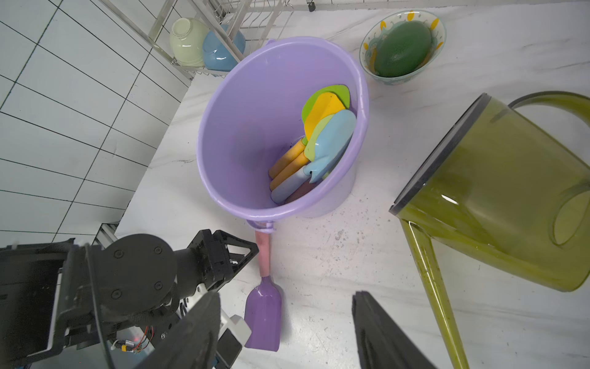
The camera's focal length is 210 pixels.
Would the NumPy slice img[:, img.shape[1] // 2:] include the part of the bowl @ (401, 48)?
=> yes
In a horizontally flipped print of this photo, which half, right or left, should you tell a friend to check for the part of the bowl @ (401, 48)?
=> left
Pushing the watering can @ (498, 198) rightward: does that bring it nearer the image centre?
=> no
